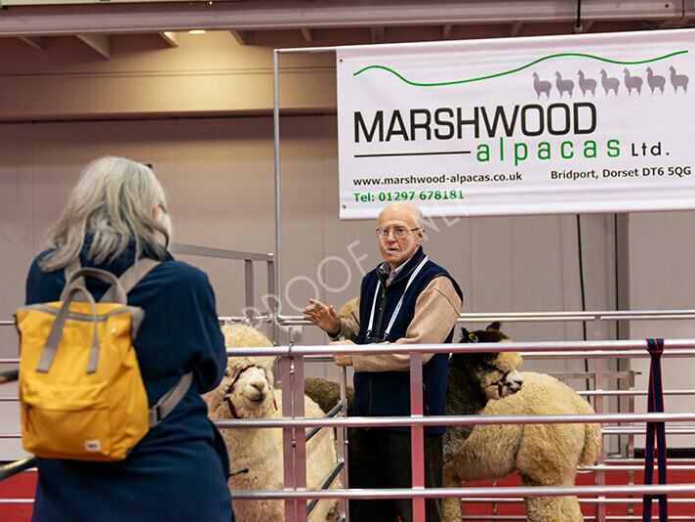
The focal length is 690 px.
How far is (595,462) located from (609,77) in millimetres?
2264

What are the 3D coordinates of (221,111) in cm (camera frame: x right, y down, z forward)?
(-130, -153, 715)

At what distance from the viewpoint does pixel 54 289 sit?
1.53 meters

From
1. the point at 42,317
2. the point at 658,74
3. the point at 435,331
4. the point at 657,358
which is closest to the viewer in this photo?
the point at 42,317

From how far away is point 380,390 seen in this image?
2.72 m

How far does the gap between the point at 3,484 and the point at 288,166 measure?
13.3 feet

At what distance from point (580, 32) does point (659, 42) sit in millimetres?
1547

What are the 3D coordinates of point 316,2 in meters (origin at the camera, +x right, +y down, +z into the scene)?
(-0.21, -1.76, 4.72)

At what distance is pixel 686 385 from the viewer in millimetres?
6891

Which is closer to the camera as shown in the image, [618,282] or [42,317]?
[42,317]

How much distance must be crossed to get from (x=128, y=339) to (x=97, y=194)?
1.16 ft

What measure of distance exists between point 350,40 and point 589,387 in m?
4.35

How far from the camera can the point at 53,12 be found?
4.82m

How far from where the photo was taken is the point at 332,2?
4.74 metres

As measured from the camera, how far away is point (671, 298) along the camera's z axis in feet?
22.1

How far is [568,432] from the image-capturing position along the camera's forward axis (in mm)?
3781

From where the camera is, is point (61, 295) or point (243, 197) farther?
point (243, 197)

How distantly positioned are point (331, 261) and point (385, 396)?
4670mm

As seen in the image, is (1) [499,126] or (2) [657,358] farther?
(1) [499,126]

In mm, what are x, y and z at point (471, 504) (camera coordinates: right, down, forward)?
(988, 1932, 5475)

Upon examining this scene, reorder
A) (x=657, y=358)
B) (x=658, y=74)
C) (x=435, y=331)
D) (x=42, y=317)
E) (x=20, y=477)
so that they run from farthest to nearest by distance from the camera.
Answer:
(x=20, y=477)
(x=658, y=74)
(x=435, y=331)
(x=657, y=358)
(x=42, y=317)

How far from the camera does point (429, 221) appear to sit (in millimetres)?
6694

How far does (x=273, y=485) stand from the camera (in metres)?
2.82
